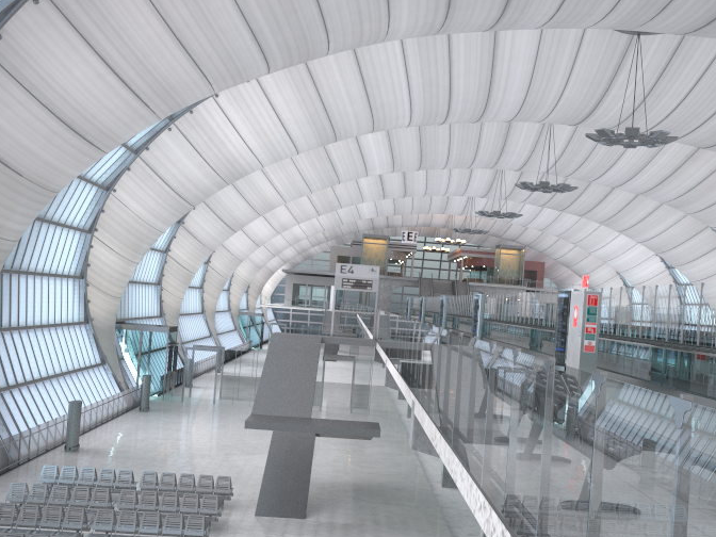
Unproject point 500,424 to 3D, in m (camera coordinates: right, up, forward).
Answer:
(0.93, -1.02, 6.12)

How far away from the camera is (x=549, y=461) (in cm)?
461

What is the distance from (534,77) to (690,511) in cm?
4458

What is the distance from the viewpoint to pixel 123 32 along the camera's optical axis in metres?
27.3

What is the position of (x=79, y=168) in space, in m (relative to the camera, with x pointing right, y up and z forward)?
(-9.24, 3.30, 31.93)

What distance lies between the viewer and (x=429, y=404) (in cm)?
1109

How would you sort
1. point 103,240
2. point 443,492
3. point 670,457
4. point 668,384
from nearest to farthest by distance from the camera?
point 670,457 < point 668,384 < point 443,492 < point 103,240

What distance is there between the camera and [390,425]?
160 ft

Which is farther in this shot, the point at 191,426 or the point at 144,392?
the point at 144,392

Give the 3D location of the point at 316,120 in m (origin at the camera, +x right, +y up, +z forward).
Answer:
(-2.01, 7.29, 46.99)

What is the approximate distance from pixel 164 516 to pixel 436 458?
17.4 meters

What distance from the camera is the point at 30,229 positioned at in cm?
3793

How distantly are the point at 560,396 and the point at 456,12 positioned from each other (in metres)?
28.4

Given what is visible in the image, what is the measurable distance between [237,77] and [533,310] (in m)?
14.5

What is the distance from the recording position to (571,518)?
4093 mm

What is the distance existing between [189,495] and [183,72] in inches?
513

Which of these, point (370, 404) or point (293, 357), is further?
point (370, 404)

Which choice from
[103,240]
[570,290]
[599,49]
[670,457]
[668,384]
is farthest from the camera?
[103,240]

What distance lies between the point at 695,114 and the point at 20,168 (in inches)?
1302

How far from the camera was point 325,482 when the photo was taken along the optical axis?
32410 mm

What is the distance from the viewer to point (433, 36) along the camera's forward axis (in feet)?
140

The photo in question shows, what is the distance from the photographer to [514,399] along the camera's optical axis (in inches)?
224

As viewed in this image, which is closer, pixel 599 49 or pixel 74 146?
pixel 74 146
